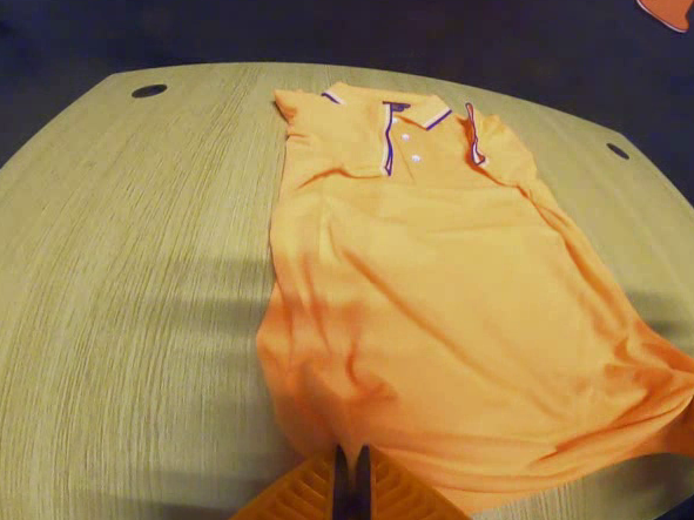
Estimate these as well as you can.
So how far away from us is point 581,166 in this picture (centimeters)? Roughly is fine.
47 centimeters
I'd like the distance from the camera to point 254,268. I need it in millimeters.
260 millimeters
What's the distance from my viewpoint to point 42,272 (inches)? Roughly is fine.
9 inches
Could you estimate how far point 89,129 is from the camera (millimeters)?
384 millimeters
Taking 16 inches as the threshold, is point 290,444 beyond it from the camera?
No
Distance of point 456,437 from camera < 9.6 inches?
Yes
